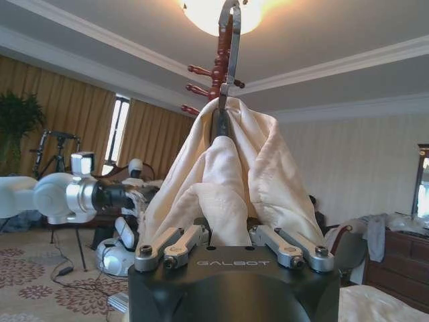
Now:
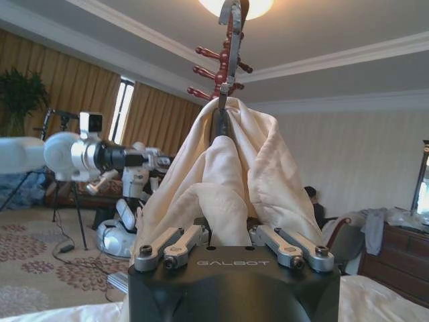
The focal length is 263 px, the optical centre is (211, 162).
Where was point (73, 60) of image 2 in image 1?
[68, 80]
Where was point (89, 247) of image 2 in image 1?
[88, 268]
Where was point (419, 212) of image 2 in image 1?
[419, 216]
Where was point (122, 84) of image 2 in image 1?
[117, 102]
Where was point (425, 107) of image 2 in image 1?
[417, 112]
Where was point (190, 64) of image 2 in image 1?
[183, 81]
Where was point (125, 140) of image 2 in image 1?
[122, 157]
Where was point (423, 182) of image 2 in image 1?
[422, 184]
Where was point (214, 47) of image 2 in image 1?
[205, 64]
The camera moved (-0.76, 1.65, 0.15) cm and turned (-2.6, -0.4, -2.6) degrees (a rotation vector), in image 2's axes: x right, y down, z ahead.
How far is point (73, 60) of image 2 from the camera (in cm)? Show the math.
Same point in image 1: (68, 80)
Lens distortion: small
With the camera's turn undone = (68, 80) rotated by (2.6, 0.4, 2.6) degrees = (72, 61)
Disparity in x = 72 - 73 = -1 px, too small to triangulate
Depth by eye ≈ 417.2 cm
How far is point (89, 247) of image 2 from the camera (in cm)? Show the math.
Same point in image 1: (88, 268)
Lens distortion: small
With the camera's turn undone = (88, 268) rotated by (2.6, 0.4, 2.6) degrees = (88, 249)
Disparity in y = 249 - 247 = 2 px, too small to triangulate
Depth by eye ≈ 249.6 cm
